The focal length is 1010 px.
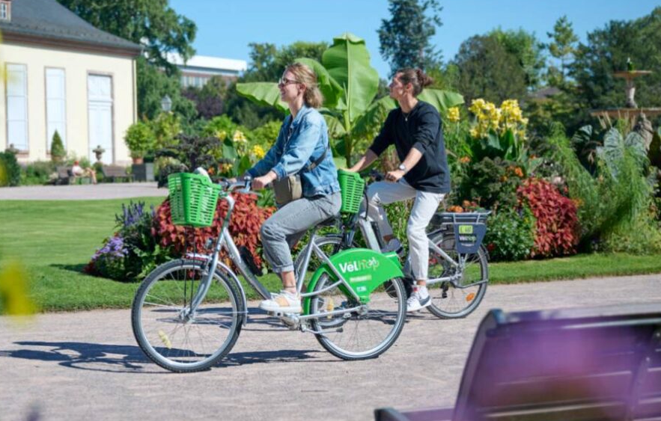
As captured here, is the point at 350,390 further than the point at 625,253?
No

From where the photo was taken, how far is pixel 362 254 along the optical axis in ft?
22.4

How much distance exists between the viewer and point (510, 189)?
13.1 meters

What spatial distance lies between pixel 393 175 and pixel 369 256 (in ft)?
2.64

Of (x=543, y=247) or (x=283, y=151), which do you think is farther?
(x=543, y=247)

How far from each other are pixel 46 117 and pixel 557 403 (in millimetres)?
48213

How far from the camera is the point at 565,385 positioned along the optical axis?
3.19 m

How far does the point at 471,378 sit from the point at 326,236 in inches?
169

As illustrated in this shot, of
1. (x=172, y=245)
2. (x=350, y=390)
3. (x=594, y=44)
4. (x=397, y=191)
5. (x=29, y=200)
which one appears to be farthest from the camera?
(x=594, y=44)

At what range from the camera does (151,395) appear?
18.6 feet

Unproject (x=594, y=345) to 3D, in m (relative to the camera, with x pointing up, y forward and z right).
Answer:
(-0.42, 3.14, 0.82)

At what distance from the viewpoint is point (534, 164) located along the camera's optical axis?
45.8 ft

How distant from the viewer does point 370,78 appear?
14.3 meters

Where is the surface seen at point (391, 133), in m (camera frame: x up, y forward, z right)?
(0.62, 8.13, 0.49)

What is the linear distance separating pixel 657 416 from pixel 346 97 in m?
11.0

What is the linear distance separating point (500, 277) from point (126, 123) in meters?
45.1

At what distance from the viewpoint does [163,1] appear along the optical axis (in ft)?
225

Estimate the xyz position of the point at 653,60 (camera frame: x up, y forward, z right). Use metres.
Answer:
(10.88, 73.07, 23.32)

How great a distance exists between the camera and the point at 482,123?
609 inches

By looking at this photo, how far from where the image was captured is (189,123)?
74760mm

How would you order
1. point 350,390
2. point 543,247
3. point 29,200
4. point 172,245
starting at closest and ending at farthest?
point 350,390, point 172,245, point 543,247, point 29,200

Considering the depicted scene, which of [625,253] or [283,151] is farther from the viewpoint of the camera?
[625,253]

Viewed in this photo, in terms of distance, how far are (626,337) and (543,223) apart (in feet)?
33.0
